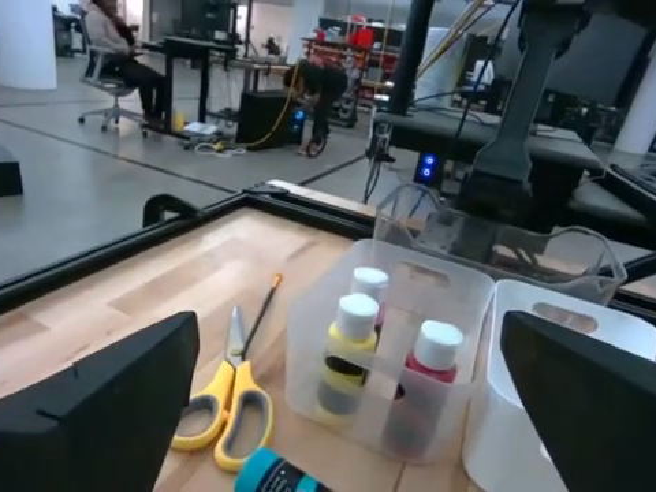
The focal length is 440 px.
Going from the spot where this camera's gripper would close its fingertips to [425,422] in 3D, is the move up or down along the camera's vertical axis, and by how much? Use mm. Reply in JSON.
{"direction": "down", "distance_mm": 98}

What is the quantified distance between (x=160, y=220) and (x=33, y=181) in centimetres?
328.3

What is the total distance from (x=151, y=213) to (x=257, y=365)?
1.092 feet

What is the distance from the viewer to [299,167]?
15.708 ft

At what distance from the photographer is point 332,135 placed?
6.363 meters

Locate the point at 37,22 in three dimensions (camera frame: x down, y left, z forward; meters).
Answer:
(-2.735, 3.555, 5.269)

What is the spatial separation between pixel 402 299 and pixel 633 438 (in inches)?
16.76

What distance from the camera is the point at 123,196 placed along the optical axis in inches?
126.60

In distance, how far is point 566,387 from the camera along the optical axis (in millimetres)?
86

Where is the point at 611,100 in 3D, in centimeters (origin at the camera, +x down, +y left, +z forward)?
(-24.9, -48.5, 77.0)

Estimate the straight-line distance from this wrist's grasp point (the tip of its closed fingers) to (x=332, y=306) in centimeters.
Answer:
25.1

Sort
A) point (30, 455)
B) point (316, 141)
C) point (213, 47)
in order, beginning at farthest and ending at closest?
point (316, 141) > point (213, 47) > point (30, 455)

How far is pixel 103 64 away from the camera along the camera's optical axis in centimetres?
454.8

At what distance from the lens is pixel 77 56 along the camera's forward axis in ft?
21.857

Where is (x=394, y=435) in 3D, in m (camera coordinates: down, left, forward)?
(0.132, -0.046, 0.309)

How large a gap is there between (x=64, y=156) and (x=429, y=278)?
4223 millimetres

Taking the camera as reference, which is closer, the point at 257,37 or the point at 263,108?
the point at 263,108

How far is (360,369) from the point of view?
1.002 feet

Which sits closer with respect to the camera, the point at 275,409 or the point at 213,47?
the point at 275,409

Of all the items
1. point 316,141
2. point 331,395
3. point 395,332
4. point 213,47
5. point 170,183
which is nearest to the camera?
point 331,395

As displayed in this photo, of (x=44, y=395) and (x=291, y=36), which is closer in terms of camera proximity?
(x=44, y=395)

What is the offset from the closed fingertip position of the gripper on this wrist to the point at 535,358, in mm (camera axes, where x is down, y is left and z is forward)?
(4, -38, -14)

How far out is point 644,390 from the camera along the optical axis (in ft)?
0.227

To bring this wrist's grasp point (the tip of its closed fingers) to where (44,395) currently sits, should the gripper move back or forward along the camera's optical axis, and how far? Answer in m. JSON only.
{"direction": "back", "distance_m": 0.048}

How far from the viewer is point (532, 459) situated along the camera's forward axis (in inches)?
11.07

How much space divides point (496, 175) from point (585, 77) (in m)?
0.378

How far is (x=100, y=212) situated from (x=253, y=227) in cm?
263.1
